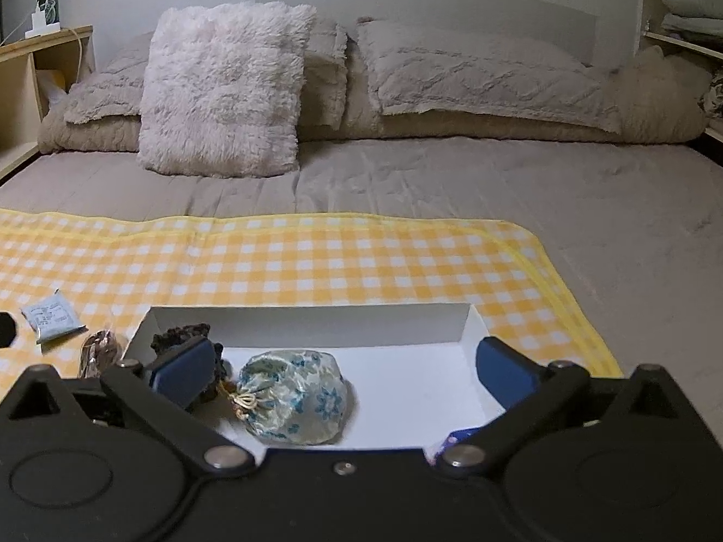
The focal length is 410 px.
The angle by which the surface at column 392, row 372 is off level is 1 degree.
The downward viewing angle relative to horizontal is 38 degrees.
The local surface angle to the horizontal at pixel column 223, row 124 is 66 degrees.
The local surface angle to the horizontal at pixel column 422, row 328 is 79 degrees.
